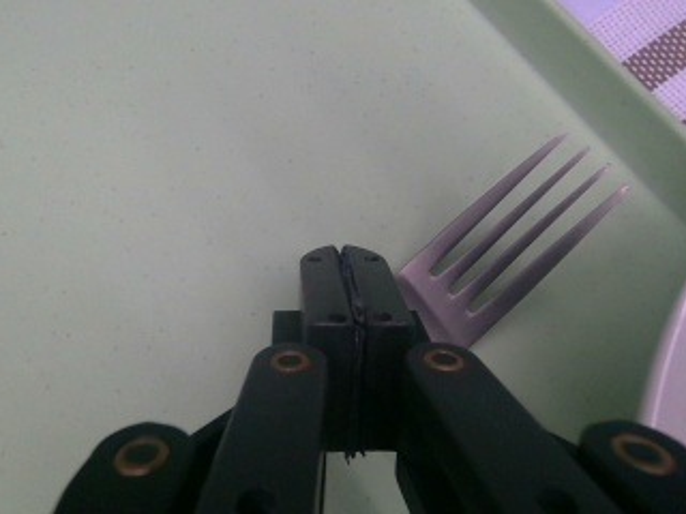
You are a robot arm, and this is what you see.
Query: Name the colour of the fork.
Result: Pinkish purple
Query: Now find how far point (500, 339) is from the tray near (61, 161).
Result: Around 12.2 centimeters
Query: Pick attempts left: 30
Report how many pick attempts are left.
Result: There are 30 pick attempts left.
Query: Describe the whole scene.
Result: A black gripper with closed jaws is positioned over a pale grey-green tray, in front of a pinkish-purple fork. The curved edge of a pink object shows at the right, and a checked cloth is visible beyond the tray's rim in the top right corner.
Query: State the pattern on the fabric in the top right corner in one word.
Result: Checked
